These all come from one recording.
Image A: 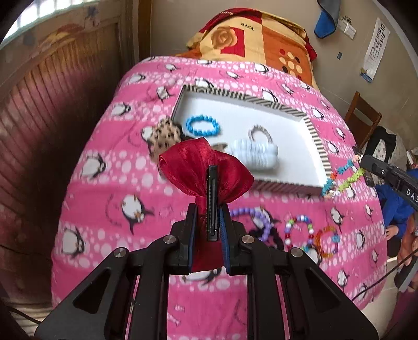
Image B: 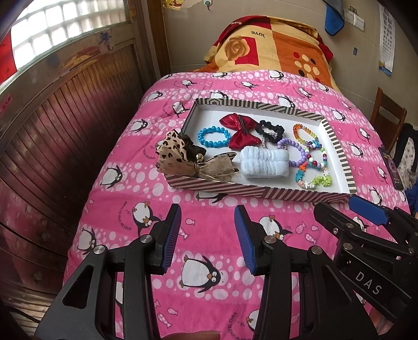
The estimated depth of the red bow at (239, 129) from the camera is 28.6 centimeters.
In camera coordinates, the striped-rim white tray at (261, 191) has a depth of 20.0 centimeters.
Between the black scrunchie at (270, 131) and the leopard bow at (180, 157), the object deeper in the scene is the black scrunchie.
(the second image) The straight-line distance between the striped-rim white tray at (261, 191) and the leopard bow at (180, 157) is 11.5 centimeters.
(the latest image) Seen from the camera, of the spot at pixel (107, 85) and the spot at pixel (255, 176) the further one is the spot at pixel (107, 85).
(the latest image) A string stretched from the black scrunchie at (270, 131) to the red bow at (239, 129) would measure 7.3 centimeters.
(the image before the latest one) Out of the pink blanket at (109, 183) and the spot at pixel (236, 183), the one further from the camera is the pink blanket at (109, 183).
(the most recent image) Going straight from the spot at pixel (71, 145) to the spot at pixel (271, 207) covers 43.0 centimeters.
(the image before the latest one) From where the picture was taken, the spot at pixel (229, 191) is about 11.9 centimeters away.
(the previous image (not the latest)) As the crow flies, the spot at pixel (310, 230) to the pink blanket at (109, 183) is 31.7 centimeters.
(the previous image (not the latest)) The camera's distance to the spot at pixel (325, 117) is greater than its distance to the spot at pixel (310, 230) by 18.5 centimeters.
